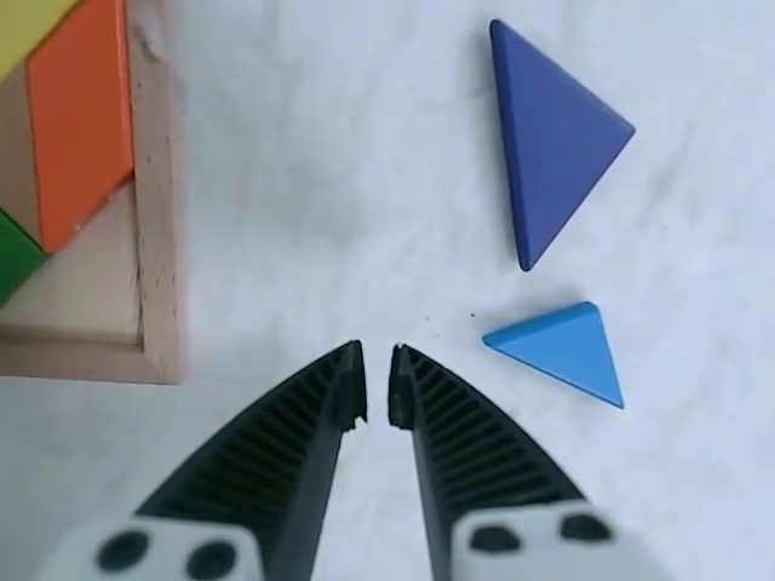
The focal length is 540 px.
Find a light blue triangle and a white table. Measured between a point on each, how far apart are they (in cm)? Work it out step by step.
Light blue triangle: at (563, 351), depth ≈ 16.0 cm
White table: at (304, 182), depth ≈ 15.6 cm
Offset in the image plane ≈ 9.0 cm
Depth offset = 16.0 − 15.6 = 0.4 cm
Straight-line distance = √(offset in the image plane² + depth offset²) = √(9.0² + 0.4²) = 9.0 cm
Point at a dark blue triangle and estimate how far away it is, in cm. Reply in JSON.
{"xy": [551, 134], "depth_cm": 14.8}
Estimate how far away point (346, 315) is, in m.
0.165
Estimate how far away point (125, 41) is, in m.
0.138
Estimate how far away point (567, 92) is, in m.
0.145
